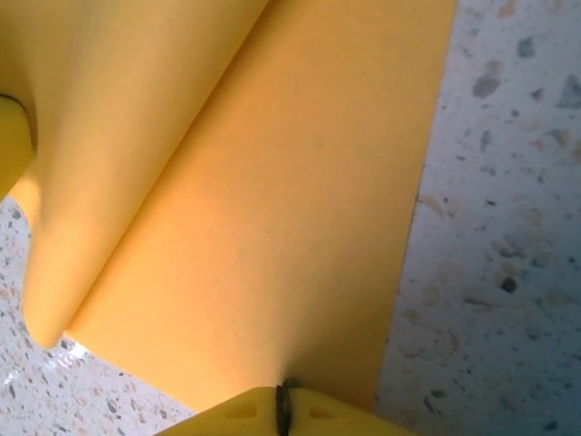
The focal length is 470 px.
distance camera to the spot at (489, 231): 6.6 centimeters
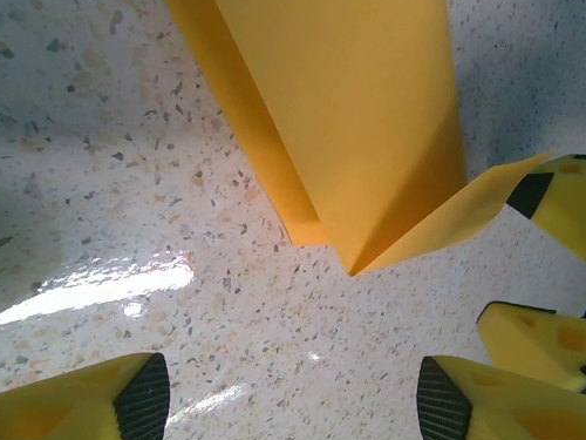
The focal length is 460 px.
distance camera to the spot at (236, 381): 16.3 centimeters
